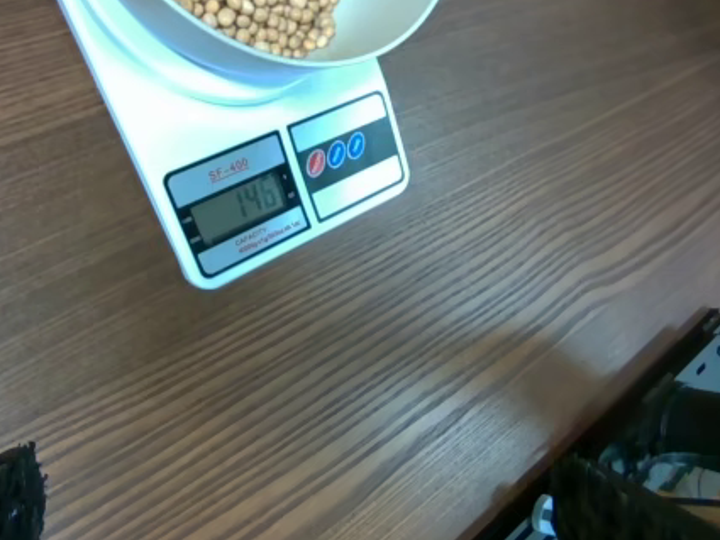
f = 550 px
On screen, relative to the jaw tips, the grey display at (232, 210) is higher.
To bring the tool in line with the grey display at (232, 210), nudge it left.
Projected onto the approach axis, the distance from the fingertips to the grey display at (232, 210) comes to 19.5 cm.
